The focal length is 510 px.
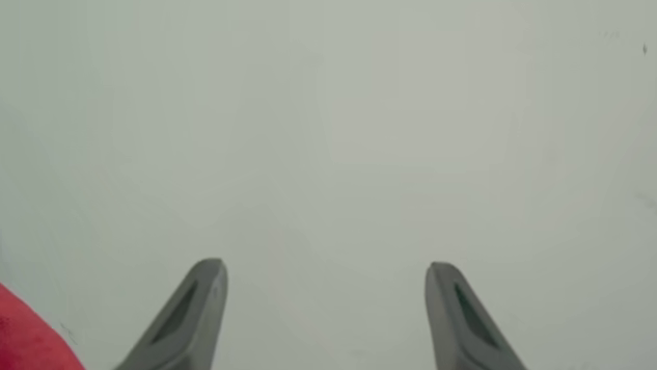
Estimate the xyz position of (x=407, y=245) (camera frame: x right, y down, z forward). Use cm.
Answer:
(10.2, 7.9, 65.7)

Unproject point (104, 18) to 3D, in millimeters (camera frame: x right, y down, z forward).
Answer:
(-305, -225, 717)

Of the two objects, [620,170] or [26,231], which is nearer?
[620,170]

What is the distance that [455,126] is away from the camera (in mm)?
603

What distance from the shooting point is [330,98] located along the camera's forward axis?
643 millimetres

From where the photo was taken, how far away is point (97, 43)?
732 mm

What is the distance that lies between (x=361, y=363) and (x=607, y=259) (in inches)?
14.13

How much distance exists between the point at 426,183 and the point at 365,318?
21.5 centimetres

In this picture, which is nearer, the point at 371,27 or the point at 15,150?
the point at 371,27

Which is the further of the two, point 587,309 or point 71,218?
point 71,218

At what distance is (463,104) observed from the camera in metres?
0.59

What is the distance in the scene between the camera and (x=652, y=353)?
589mm

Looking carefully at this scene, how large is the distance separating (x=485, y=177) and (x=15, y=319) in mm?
508

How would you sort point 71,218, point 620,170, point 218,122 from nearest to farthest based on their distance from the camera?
point 620,170 < point 218,122 < point 71,218

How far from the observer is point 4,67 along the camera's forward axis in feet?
2.62

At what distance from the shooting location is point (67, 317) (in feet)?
2.93

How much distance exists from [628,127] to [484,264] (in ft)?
0.73

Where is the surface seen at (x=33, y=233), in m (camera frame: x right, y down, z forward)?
(-0.509, 0.083, 0.870)

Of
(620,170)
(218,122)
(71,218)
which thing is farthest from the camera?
(71,218)

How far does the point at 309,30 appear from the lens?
24.86 inches

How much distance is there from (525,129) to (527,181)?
60 millimetres

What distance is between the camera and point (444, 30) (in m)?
0.58

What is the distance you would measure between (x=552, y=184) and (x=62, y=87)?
69.3cm
